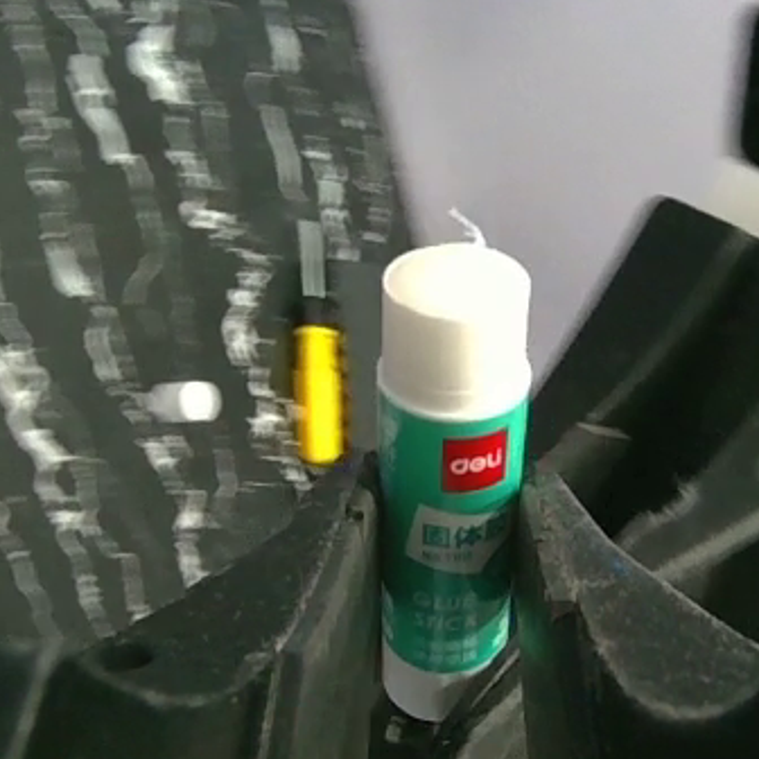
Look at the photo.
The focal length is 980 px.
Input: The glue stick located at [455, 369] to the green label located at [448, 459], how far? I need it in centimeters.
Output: 1.3 cm
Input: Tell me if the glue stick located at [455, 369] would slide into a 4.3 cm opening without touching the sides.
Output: yes
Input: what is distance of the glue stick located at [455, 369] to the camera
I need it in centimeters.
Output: 11.3 cm
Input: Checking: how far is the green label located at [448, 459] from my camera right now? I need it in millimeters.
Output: 120 mm
